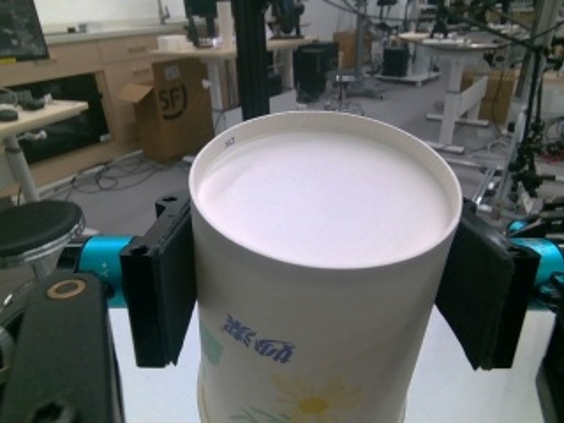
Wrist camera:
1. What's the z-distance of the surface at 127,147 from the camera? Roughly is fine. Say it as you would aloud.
two hundred eighty centimetres
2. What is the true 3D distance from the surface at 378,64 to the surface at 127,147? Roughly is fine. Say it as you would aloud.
three hundred five centimetres
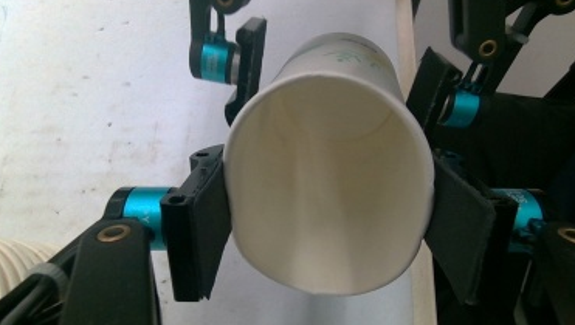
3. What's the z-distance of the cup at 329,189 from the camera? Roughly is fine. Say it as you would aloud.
twelve centimetres
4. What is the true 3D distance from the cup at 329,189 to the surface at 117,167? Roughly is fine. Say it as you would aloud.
sixteen centimetres
